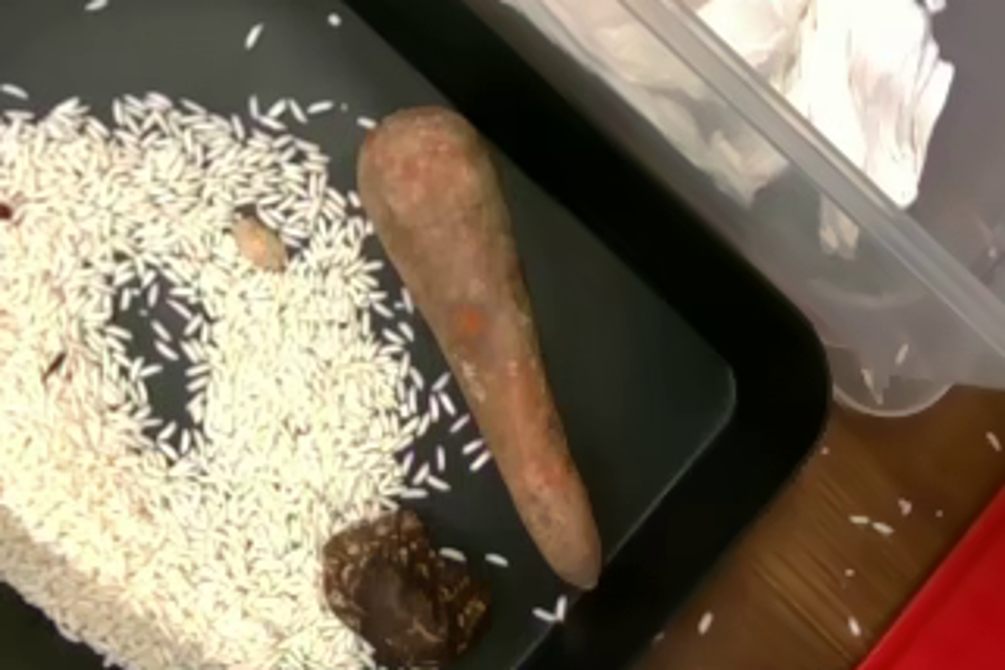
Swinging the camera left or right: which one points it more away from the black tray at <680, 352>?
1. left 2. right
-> 1.
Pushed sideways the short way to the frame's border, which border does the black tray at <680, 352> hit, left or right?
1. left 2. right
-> 2.
